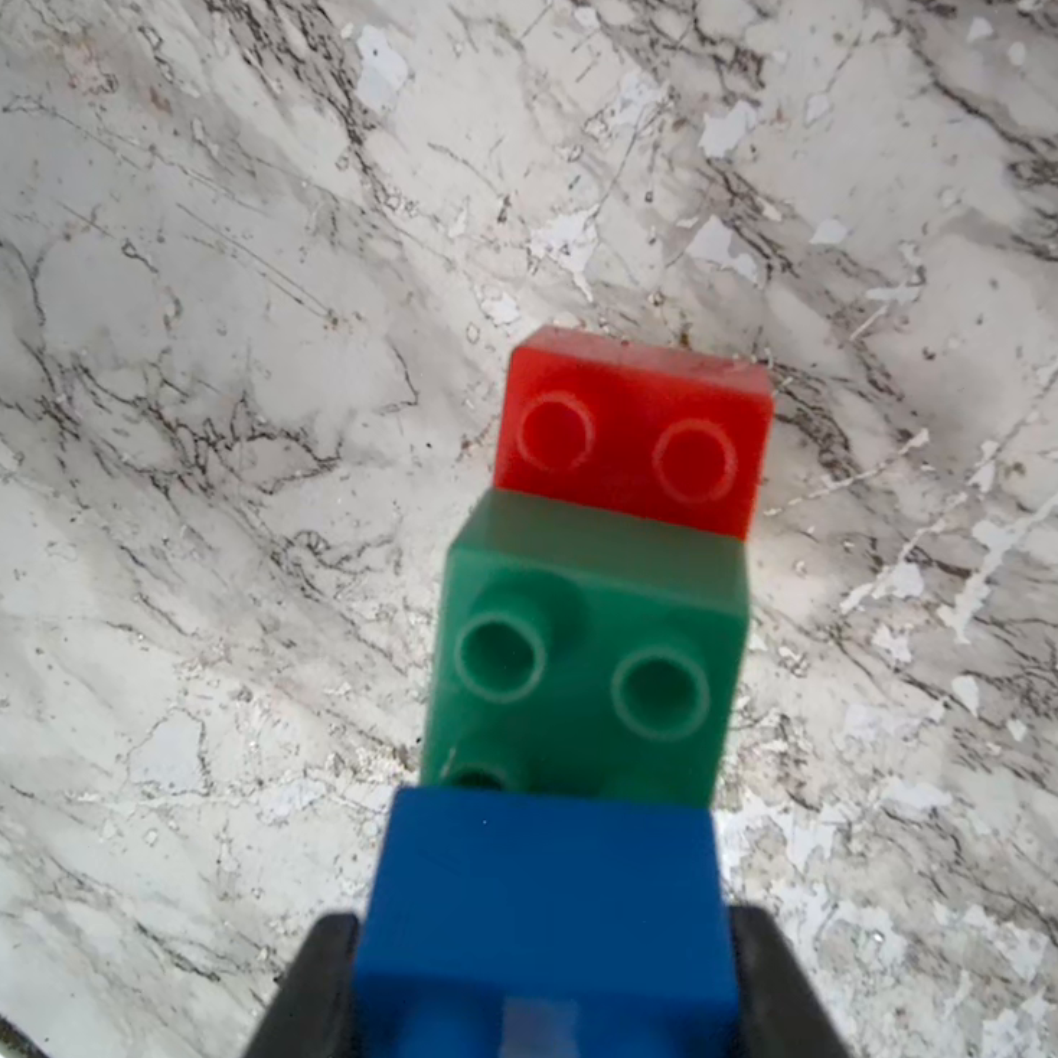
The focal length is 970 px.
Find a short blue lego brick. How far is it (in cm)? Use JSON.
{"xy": [541, 959], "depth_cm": 8.1}
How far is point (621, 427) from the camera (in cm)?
11.8
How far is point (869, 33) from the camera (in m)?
0.20
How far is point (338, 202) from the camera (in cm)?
23.8
